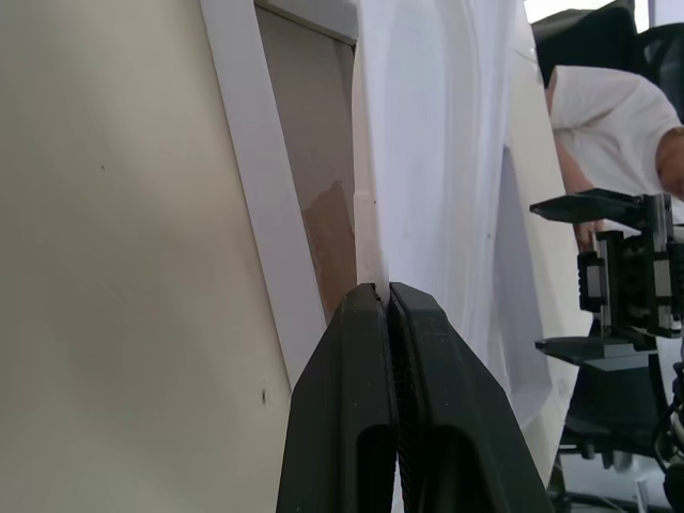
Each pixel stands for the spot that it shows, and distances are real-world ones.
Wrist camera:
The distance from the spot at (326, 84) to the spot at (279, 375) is 120 mm.
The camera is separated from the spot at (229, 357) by 125 mm.
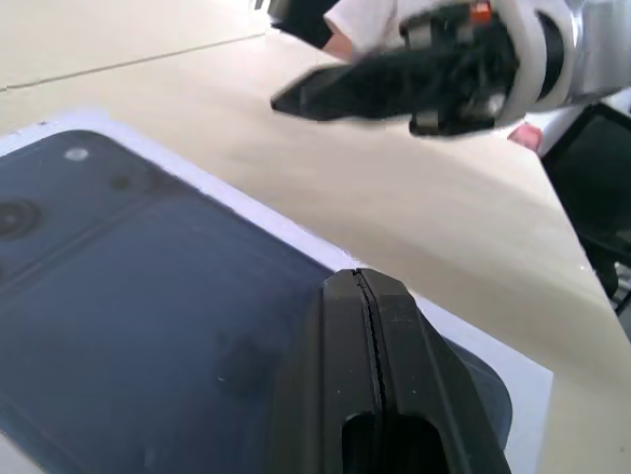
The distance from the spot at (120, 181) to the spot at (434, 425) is 127 mm.
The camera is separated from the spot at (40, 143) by 152 mm.
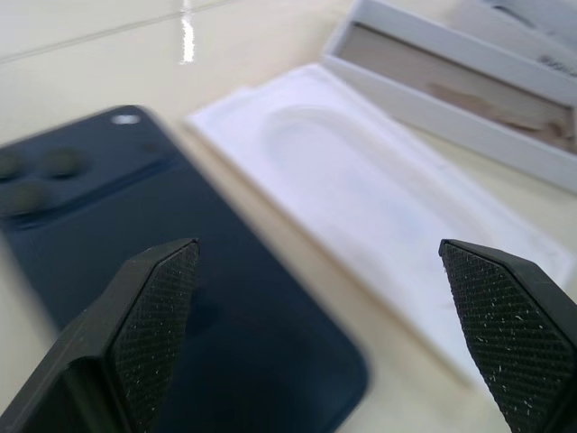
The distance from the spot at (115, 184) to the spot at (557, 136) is 274 mm.
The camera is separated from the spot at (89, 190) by 138 mm.
